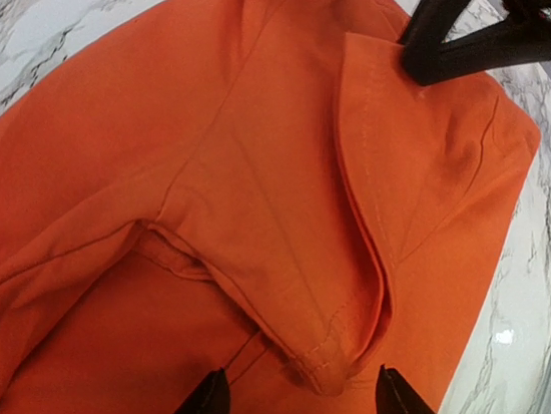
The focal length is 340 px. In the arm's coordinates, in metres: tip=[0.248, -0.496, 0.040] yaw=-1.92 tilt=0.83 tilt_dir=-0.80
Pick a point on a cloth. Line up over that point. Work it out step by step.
Cloth: pixel (229, 189)
Going straight down, the gripper lands at: (277, 375)
Offset right in the image: about -0.023 m
Offset up in the image: about 0.060 m
Image right, in the arm's axes = (cos(yaw), sin(yaw)) = (cos(-1.92), sin(-1.92)) = (-0.342, -0.940)
Image up, in the arm's axes = (-sin(yaw), cos(yaw)) = (0.940, -0.342)
Move = offset right * image right + offset up * image up = -0.023 * (-0.342, -0.940) + 0.060 * (0.940, -0.342) = (0.064, 0.001) m
Goal = tip + move = (0.248, -0.496) + (0.064, 0.001) = (0.312, -0.495) m
Distance to move = sqrt(0.064^2 + 0.001^2) = 0.064 m
Lined up before moving (within 0.02 m)? 0.064 >= 0.02, so no
